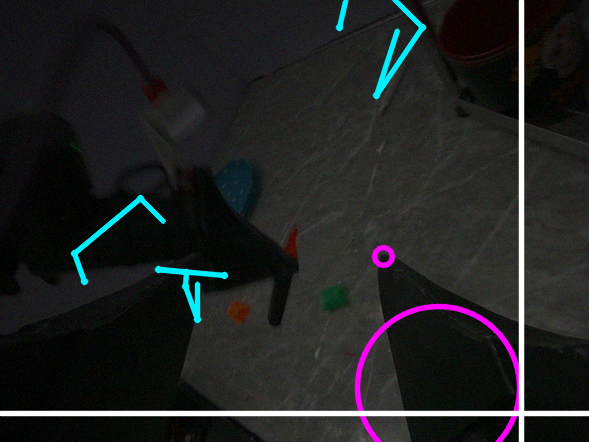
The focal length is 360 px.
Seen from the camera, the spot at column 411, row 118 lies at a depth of 20 inches.
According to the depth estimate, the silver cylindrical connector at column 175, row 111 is 10 inches from the camera.
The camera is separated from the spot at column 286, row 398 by 18 inches.
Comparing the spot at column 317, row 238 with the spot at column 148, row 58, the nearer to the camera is the spot at column 317, row 238.
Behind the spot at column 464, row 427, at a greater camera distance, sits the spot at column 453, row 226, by 13 inches.
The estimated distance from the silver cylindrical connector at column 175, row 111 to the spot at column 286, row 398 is 14 inches.
